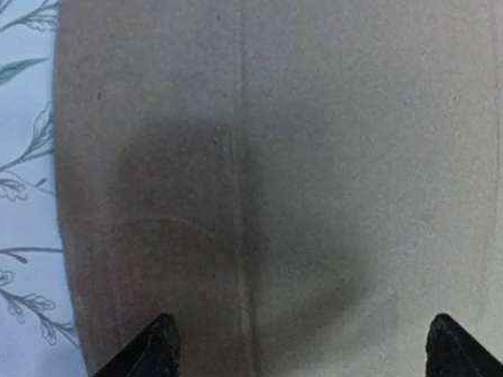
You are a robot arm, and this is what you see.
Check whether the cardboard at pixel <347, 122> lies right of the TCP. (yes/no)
yes
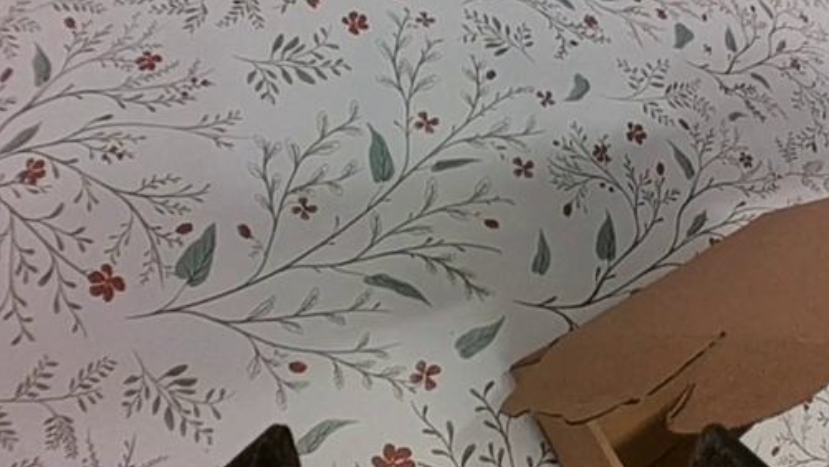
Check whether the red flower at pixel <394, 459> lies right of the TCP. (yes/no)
no
